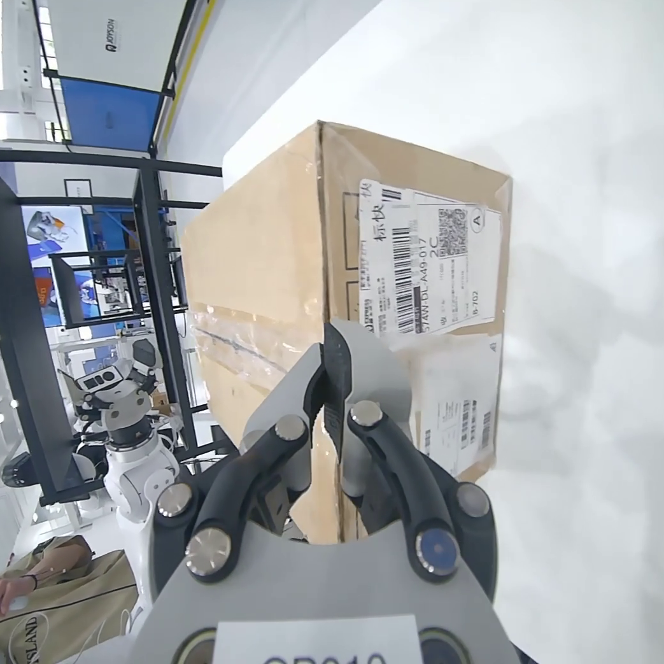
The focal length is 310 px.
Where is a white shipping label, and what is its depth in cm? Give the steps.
Location: (423, 267)
Edges: (423, 334), (432, 195)
Size in the image = √((432 - 423)² + (334 - 195)²) = 139 px
Physical size ≈ 7.7 cm
Depth = focal length · physical size / size in the image = 310 · 7.7 / 139 = 17.2 cm
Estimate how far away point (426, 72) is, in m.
0.254
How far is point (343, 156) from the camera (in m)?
0.131
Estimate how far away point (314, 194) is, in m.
0.129
